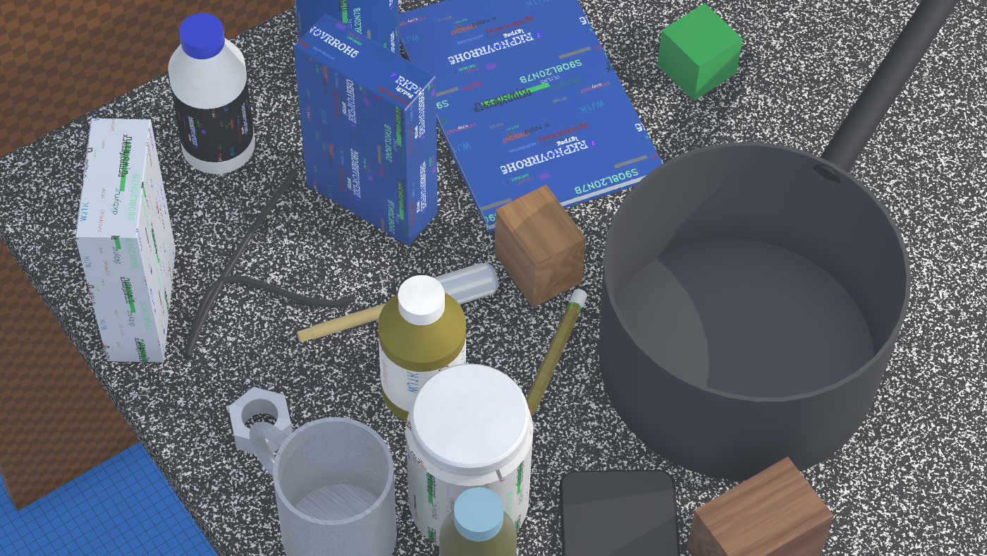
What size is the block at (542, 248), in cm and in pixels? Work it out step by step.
Actual size: about 7.7 cm
Endpoints: (509, 202), (570, 288)
Size in the image = sqrt((570 - 509)^2 + (288 - 202)^2) = 105 px
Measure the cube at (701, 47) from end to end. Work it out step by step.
Actual size: about 5.8 cm
Endpoints: (672, 79), (726, 23)
Size in the image = sqrt((726 - 672)^2 + (79 - 23)^2) = 78 px
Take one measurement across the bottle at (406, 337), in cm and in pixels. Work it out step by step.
Actual size: about 5.3 cm
Endpoints: (381, 311), (438, 370)
Size in the image = sqrt((438 - 381)^2 + (370 - 311)^2) = 82 px
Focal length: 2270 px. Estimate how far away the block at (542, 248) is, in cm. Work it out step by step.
Depth = focal length * actual size / size in the image = 2270 * 7.7 / 105 = 166.5 cm
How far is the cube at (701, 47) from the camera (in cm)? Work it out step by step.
Depth = focal length * actual size / size in the image = 2270 * 5.8 / 78 = 168.8 cm
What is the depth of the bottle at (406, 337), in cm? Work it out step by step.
Depth = focal length * actual size / size in the image = 2270 * 5.3 / 82 = 146.7 cm
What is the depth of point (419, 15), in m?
1.72
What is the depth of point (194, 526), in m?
2.46
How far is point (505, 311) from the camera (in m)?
1.59
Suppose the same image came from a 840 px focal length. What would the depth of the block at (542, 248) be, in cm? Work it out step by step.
Depth = focal length * actual size / size in the image = 840 * 7.7 / 105 = 61.6 cm
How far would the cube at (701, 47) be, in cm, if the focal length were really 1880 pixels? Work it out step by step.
Depth = focal length * actual size / size in the image = 1880 * 5.8 / 78 = 139.8 cm
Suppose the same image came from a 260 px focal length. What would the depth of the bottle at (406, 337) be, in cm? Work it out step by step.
Depth = focal length * actual size / size in the image = 260 * 5.3 / 82 = 16.8 cm
